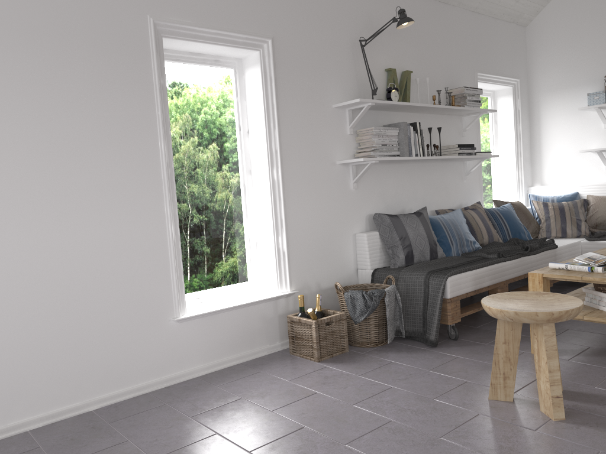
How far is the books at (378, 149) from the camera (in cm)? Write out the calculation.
Edges: (357, 149), (398, 149)
Real size ~ 31.4 cm
Apparent size = 398 - 357 = 41 px
Focal length ~ 520 px
Distance = focal length * real size / apparent size = 520 * 31.4 / 41 = 398.2 cm
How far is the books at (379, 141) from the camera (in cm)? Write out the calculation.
Edges: (355, 141), (397, 141)
Real size ~ 32.0 cm
Apparent size = 397 - 355 = 42 px
Distance = focal length * real size / apparent size = 520 * 32.0 / 42 = 396.2 cm
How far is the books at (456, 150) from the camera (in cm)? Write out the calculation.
Edges: (441, 149), (475, 150)
Real size ~ 30.2 cm
Apparent size = sqrt((475 - 441)**2 + (150 - 149)**2) = 34 px
Distance = focal length * real size / apparent size = 520 * 30.2 / 34 = 461.9 cm
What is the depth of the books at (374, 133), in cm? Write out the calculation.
Edges: (356, 133), (398, 133)
Real size ~ 32.1 cm
Apparent size = 398 - 356 = 42 px
Distance = focal length * real size / apparent size = 520 * 32.1 / 42 = 397.4 cm
